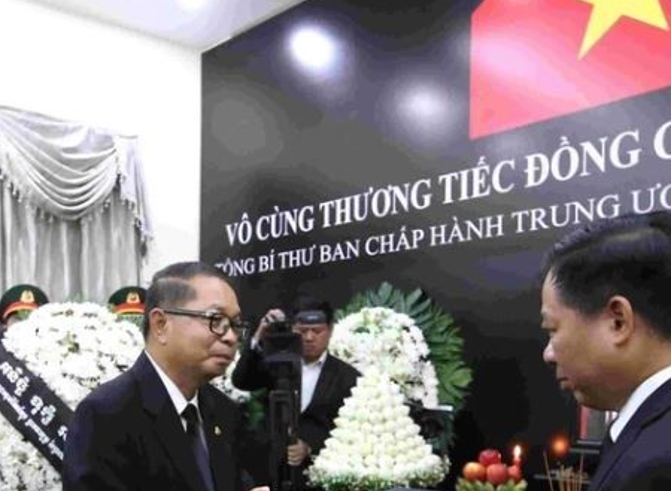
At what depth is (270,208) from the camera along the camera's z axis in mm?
4999

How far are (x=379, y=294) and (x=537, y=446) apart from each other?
1.08 meters

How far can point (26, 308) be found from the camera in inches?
151

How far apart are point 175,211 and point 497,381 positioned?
264cm

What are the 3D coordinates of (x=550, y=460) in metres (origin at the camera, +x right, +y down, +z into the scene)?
(0.90, 0.90, 3.44)

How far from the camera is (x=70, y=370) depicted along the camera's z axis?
7.77 ft

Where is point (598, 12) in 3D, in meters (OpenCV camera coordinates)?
(1.07, -0.95, 3.42)

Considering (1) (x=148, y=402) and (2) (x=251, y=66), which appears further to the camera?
(2) (x=251, y=66)

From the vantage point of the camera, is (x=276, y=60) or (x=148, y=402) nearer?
(x=148, y=402)

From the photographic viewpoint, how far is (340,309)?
4372 millimetres

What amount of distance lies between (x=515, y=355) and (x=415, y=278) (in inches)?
27.1

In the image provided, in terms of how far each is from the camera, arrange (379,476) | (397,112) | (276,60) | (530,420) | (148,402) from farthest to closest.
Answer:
(276,60) > (397,112) > (530,420) > (379,476) > (148,402)

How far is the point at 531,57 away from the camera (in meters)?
3.64

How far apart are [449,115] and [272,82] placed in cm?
148

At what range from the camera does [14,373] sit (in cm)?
234

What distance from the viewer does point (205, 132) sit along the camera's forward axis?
18.2 ft

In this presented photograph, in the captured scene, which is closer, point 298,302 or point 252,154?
point 298,302

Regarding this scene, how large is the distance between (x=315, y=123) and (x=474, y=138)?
119 centimetres

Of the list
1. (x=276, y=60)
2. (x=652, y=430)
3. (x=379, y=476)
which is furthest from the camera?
(x=276, y=60)

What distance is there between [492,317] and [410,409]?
2.04 ft

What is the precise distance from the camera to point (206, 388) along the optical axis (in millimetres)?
1846

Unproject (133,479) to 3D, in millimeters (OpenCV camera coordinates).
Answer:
(-383, 444, 1526)

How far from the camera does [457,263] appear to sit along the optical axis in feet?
12.8
